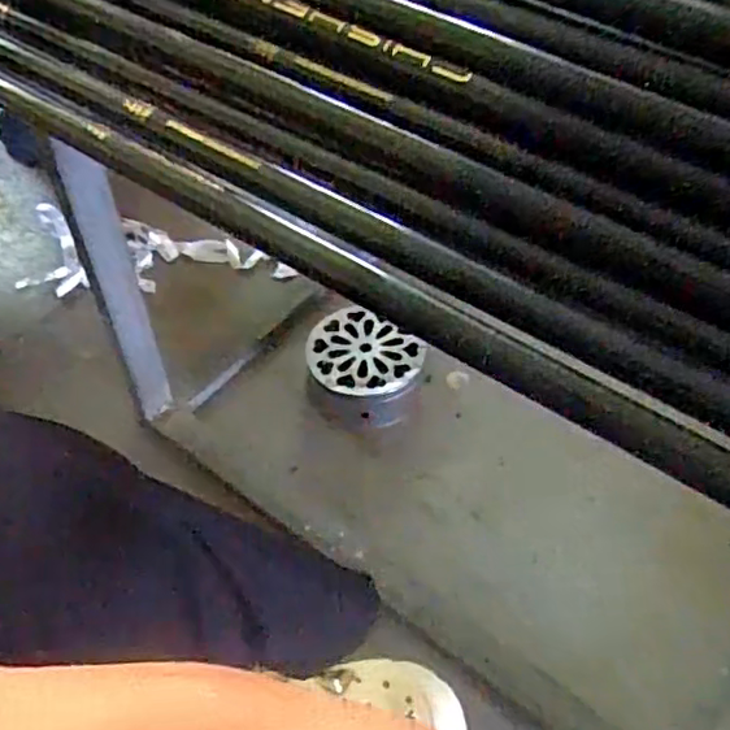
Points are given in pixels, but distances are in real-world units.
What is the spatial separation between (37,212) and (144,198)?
152mm

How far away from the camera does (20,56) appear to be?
0.363 metres

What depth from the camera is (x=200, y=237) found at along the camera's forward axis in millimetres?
1016

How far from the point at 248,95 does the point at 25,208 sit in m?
0.819

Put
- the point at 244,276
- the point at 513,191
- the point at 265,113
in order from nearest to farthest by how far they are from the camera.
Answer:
the point at 513,191 → the point at 265,113 → the point at 244,276

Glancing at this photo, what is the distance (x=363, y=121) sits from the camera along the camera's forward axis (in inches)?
12.19

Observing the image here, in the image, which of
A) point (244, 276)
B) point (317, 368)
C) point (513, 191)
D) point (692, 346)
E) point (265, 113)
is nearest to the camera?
point (692, 346)

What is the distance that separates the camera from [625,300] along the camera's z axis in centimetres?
27.0

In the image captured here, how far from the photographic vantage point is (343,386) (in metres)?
0.820

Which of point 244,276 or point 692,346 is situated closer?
point 692,346

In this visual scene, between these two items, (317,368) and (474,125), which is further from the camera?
(317,368)

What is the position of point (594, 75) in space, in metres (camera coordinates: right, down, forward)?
(0.087, -0.110, 0.286)

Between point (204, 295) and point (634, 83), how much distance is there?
0.768 metres

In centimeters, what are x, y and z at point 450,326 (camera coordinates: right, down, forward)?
(2.9, -1.3, 25.9)

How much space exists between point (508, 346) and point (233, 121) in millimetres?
167

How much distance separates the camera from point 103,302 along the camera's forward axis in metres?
0.668

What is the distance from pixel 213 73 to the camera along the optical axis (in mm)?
336

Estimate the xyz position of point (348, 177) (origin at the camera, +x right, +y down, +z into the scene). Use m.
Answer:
(-0.007, -0.079, 0.315)

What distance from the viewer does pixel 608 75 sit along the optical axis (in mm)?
285

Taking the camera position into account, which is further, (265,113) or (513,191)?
(265,113)

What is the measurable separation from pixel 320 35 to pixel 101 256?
0.372 metres

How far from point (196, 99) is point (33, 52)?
94 mm

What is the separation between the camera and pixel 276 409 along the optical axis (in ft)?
2.830
